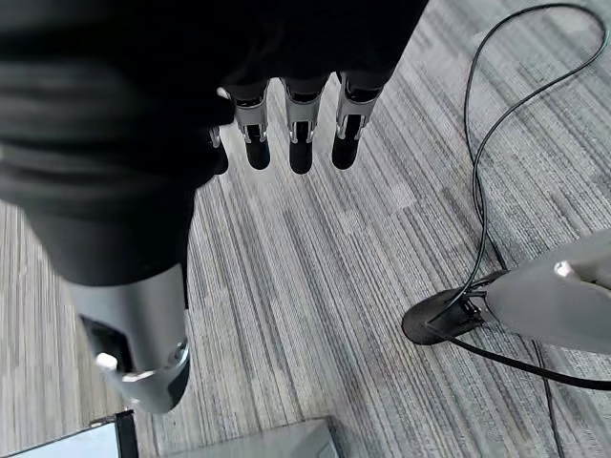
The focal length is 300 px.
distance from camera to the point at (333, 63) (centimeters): 6.6
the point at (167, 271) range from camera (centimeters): 6.2
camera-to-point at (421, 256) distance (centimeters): 55.2
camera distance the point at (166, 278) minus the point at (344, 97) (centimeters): -6.4
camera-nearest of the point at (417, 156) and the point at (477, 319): point at (477, 319)
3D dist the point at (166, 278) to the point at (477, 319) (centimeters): 53.7
